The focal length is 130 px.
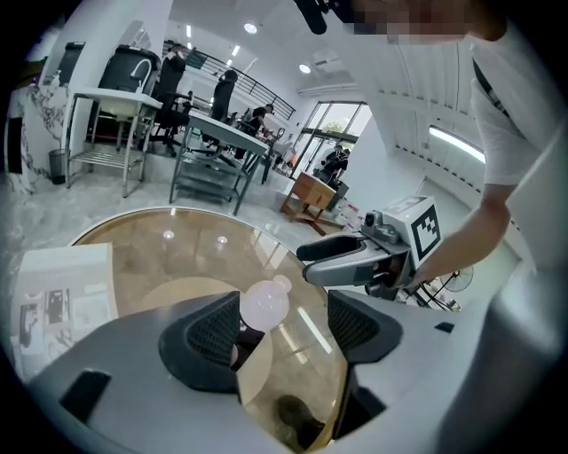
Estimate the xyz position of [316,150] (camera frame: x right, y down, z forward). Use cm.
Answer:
(141.5, -339.9, 535.0)

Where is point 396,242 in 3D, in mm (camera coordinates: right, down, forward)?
(140, 19, 139)

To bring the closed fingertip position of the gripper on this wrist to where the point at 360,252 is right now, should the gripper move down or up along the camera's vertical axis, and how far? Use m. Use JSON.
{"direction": "up", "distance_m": 0.024}

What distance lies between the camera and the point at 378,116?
2024mm

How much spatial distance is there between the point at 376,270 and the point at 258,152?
128.1cm

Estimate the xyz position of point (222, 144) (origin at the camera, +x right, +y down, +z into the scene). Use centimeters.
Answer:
(-57.1, -76.6, 106.7)

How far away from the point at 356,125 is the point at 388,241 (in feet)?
20.87

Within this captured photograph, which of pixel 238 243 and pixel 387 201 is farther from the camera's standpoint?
pixel 387 201

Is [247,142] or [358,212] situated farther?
[358,212]

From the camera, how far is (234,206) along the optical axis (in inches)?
63.04

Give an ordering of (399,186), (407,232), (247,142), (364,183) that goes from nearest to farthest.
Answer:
(407,232) → (247,142) → (399,186) → (364,183)

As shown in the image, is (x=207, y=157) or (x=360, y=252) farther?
(x=207, y=157)

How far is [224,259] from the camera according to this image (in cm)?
40.2

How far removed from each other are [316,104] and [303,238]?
7.46 meters

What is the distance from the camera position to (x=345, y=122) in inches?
177.03

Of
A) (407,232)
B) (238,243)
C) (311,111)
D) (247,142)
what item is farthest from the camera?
(311,111)

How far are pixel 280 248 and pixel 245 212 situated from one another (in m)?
1.27

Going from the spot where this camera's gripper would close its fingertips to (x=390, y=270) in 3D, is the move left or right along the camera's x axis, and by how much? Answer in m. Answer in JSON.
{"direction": "right", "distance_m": 0.126}

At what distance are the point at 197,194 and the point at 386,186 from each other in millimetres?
4382

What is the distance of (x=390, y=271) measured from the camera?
0.463 feet

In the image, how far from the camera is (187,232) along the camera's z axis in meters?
0.35

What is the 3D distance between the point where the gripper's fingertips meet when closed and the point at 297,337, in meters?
0.35

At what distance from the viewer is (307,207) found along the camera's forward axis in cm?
264.8

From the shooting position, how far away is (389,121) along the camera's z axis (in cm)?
210.3

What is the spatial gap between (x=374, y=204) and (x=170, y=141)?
4.57 metres

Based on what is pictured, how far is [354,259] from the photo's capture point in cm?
13.8

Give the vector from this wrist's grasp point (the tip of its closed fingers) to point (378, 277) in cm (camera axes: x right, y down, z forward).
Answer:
(10.9, 0.8, 3.1)
